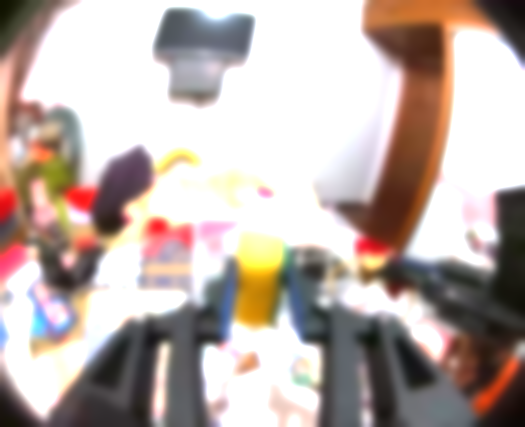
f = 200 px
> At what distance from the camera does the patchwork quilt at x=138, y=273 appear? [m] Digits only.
0.259
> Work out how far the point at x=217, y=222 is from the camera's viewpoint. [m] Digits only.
0.311
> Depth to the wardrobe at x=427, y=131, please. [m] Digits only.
1.399
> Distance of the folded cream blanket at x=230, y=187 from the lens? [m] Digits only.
0.804
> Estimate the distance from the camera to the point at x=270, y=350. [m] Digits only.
0.198
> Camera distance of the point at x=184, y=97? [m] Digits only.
1.231
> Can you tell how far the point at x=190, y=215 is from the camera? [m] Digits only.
0.660
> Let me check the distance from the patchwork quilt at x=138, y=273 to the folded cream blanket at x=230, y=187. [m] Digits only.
0.581
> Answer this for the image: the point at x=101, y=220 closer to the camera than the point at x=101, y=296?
no
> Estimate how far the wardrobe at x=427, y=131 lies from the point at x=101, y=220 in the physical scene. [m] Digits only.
2.555
